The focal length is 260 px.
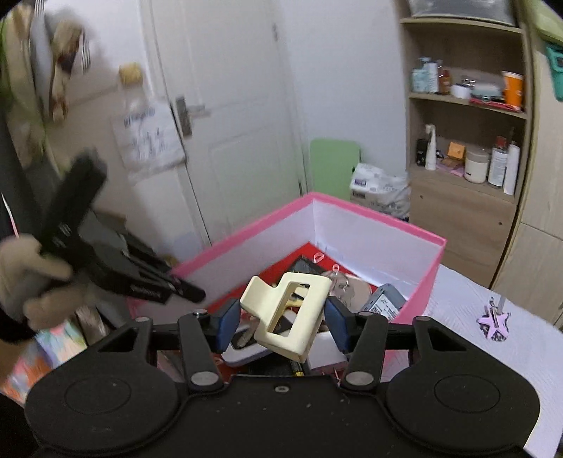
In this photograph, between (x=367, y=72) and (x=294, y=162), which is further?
(x=294, y=162)

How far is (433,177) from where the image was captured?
34.24 inches

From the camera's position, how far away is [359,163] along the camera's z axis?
4.673 feet

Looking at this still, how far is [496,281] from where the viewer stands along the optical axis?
0.784 meters

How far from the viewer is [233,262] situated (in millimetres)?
318

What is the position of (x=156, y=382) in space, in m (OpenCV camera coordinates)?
(-0.030, 0.033, 0.051)

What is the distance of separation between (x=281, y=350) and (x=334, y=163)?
156.4 cm

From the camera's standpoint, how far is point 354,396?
5.1 centimetres

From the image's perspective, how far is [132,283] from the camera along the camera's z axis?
18.5 cm

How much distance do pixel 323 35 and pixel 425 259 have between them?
56.52 inches

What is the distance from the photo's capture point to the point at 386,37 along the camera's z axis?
0.901m

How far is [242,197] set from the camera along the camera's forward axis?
1.485m

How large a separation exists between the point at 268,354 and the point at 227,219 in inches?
50.18

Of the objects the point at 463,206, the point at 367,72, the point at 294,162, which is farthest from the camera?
the point at 294,162

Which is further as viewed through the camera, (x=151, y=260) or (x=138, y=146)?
(x=138, y=146)

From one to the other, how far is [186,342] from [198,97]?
4.249 feet

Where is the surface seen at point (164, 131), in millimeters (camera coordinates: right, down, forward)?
(-529, -504, 1035)
